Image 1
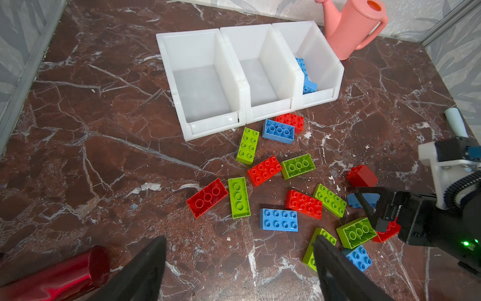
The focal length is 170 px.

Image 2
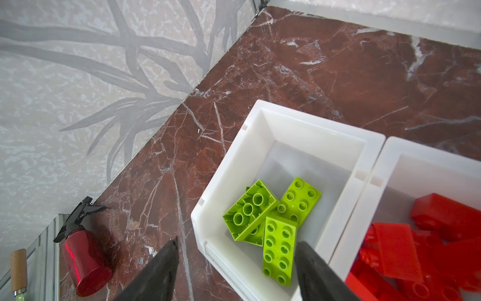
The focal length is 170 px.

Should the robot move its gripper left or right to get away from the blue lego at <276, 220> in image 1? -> left
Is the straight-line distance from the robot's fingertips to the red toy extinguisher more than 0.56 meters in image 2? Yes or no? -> No
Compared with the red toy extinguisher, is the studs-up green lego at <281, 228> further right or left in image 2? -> right
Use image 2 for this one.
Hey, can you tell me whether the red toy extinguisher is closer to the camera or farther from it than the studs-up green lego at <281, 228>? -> farther
